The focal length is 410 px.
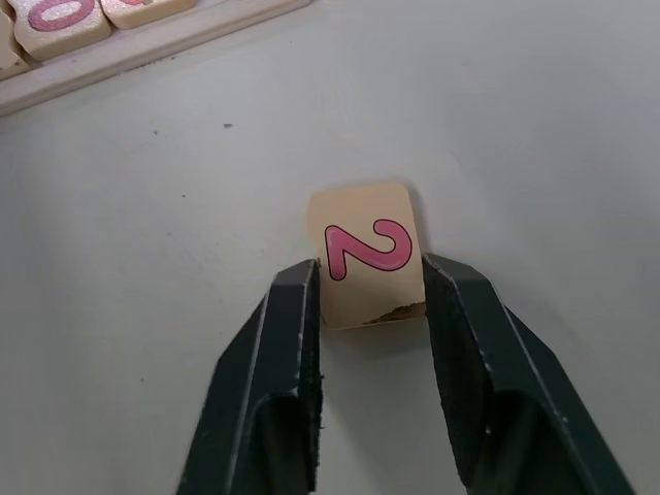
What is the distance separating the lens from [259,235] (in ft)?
0.349

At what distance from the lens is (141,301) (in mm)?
103

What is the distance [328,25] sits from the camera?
0.415 feet

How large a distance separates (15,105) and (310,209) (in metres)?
0.101

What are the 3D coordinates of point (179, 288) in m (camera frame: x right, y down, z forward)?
(-0.038, 0.011, 0.103)

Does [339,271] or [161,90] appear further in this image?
[161,90]

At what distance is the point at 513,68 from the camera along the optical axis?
0.385ft

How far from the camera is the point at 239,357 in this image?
65 millimetres

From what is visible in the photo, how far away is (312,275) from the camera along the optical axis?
9.3cm

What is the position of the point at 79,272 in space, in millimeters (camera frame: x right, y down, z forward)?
(-66, 7, 106)

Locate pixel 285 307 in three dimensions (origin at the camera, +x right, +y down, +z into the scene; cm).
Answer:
(-0.8, 1.1, 7.4)

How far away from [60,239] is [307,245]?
6.8 centimetres

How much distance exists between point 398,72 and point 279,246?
0.210 feet

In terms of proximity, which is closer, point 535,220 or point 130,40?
point 535,220

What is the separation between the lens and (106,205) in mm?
112

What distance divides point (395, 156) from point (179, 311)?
0.070m

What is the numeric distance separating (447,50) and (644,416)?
0.355 ft

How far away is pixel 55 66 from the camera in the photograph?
12.5 centimetres

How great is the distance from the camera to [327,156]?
0.370ft

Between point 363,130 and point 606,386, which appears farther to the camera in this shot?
point 363,130

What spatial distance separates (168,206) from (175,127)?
0.084ft
